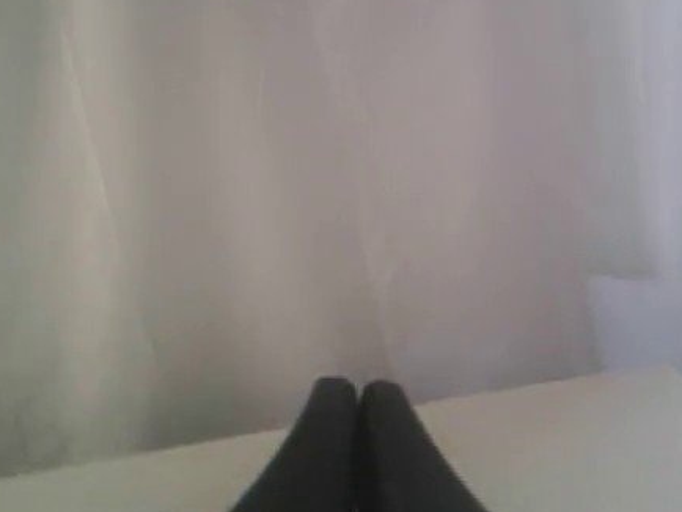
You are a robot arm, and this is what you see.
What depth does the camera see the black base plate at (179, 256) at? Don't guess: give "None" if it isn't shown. None
